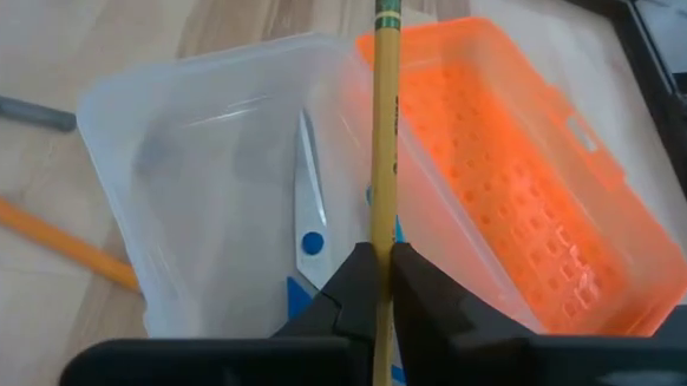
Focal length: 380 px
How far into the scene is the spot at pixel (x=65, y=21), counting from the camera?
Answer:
20.1cm
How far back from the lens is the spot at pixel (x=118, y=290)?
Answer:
15.5cm
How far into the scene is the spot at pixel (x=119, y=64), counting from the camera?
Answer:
20.1cm
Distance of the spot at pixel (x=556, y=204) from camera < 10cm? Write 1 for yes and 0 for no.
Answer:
0
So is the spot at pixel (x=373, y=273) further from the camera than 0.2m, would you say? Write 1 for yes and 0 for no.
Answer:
0
